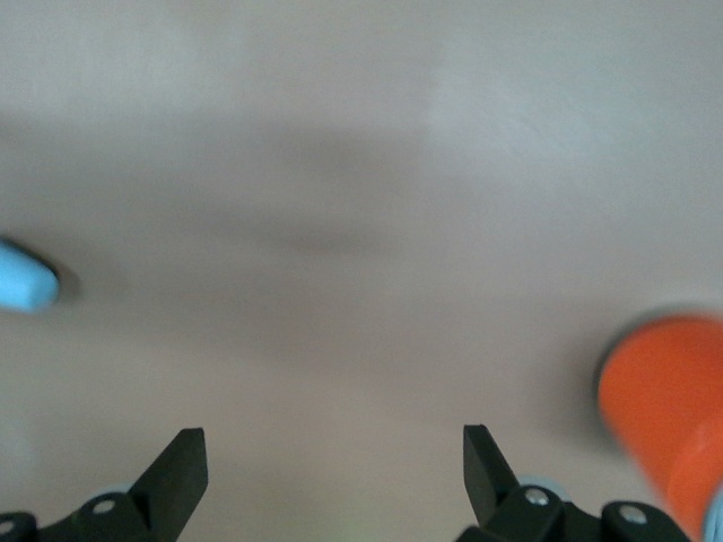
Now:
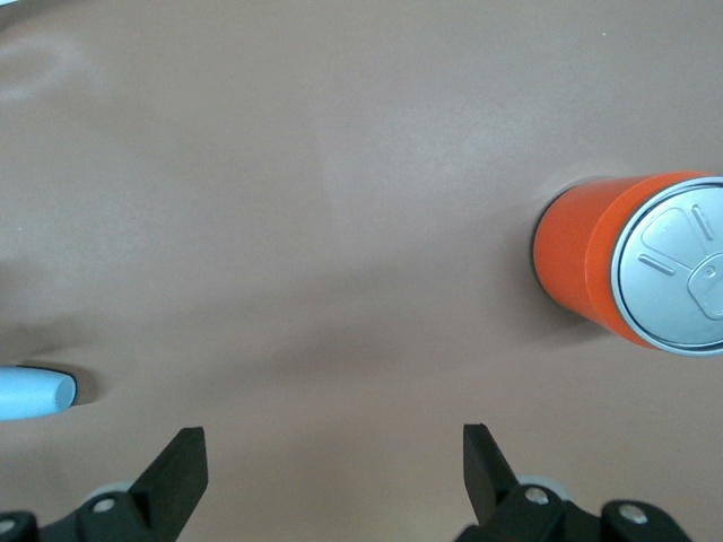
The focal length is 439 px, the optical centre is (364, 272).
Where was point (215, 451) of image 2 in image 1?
[183, 404]
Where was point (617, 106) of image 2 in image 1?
out of view
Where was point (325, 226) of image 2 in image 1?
[393, 238]
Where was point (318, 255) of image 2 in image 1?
[370, 265]
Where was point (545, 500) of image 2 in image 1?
on the gripper
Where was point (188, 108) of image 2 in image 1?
[287, 28]
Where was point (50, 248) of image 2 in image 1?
[67, 126]
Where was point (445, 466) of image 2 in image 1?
[407, 511]
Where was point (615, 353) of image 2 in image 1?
[630, 489]
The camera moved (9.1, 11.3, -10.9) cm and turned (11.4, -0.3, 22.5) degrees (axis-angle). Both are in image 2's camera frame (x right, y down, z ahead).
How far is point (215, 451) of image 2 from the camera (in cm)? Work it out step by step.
In image 1: (183, 404)
Lens distortion: small
With the camera's turn undone = (183, 404) rotated by (-11.4, 0.3, -22.5) degrees = (256, 572)
Disparity in y = 572 - 451 = 121 px
Pixels from centre = 572 - 272 = 300 px
Depth = (focal length * move down - pixels from centre * move ahead) / disparity = (439 * 11.3 - 300 * (-10.9)) / 121 = (4960.7 - (-3270)) / 121 = 8230.7 / 121 = 68.0 cm
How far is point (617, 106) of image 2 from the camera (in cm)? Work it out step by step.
In image 1: out of view, so can't triangulate
Depth ~ 55.7 cm
